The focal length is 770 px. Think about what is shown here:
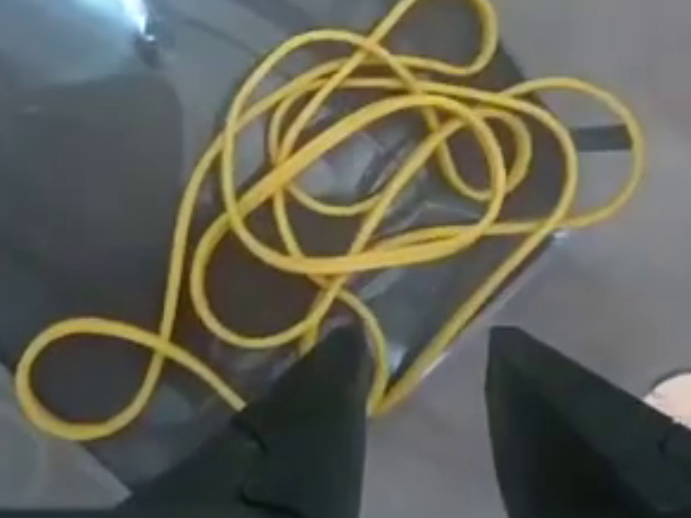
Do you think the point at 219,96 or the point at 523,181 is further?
the point at 523,181

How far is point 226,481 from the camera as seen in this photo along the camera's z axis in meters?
0.064

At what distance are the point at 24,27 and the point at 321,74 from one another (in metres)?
0.056

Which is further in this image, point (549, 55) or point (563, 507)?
point (549, 55)

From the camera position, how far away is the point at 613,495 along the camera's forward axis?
0.220 feet

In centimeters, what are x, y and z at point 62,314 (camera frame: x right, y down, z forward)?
(-5.3, 1.0, 14.7)

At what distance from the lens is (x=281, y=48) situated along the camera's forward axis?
151 millimetres

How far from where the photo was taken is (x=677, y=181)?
184 mm

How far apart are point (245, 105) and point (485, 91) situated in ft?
0.171

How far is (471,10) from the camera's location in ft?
0.534

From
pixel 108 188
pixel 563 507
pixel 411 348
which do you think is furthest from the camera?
pixel 411 348

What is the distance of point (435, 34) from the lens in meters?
0.161

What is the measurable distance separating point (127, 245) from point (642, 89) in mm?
122

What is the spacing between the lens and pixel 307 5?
15.3 cm

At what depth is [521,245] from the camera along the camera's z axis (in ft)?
0.566

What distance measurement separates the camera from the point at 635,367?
187 millimetres

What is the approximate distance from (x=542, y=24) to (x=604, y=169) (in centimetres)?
3.6

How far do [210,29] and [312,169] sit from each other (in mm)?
34

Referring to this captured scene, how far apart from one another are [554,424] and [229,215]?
8.8cm

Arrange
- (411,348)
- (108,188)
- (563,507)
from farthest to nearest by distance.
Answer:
(411,348) → (108,188) → (563,507)

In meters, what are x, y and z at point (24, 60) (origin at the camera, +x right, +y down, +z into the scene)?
(-0.058, -0.036, 0.139)

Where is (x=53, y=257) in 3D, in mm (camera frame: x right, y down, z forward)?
(-55, 0, 145)
